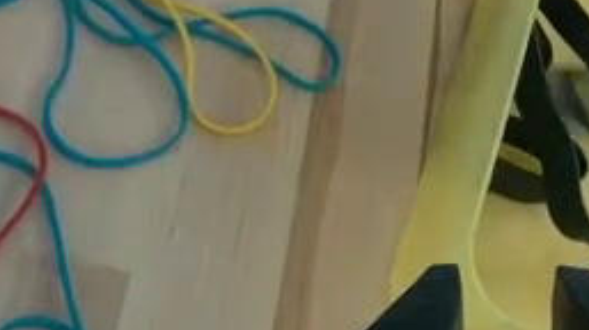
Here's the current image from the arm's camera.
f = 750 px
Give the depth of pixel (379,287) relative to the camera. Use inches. I'd say 9.8 inches.
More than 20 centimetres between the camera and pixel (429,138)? Yes
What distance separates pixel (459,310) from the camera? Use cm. 8.7 centimetres, roughly.
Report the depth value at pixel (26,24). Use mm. Approximately 242 millimetres.
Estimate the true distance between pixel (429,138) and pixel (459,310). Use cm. 19.4 centimetres or so.
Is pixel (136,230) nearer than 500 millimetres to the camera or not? Yes
